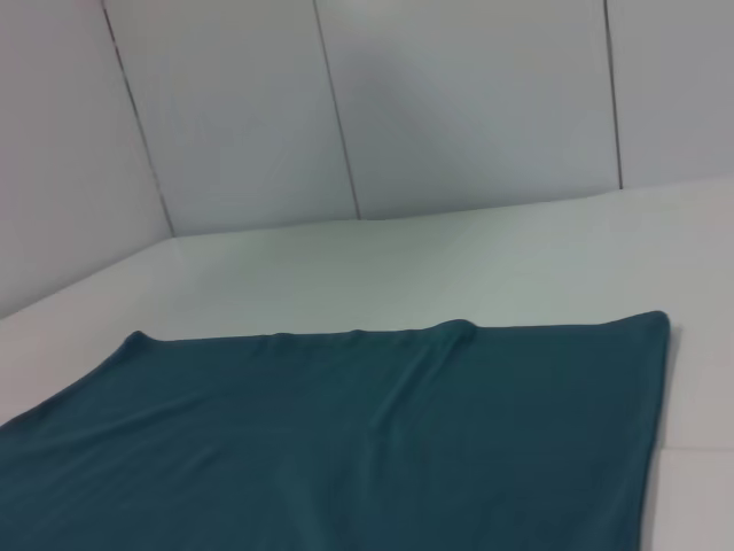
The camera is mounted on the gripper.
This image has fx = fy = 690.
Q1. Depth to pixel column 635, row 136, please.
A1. 35.7 inches

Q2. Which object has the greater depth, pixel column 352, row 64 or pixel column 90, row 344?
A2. pixel column 352, row 64

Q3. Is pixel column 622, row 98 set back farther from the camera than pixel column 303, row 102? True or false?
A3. false

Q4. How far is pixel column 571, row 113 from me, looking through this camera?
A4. 36.4 inches

